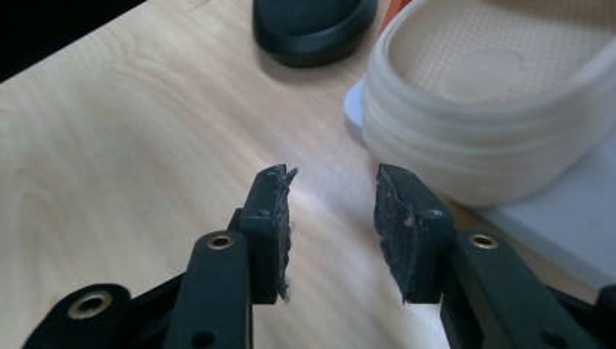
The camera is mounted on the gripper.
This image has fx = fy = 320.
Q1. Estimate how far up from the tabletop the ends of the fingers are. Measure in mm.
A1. Roughly 41 millimeters.

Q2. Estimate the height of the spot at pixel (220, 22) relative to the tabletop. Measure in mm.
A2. Roughly 0 millimeters.

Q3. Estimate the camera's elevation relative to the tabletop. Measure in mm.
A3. Roughly 138 millimeters.

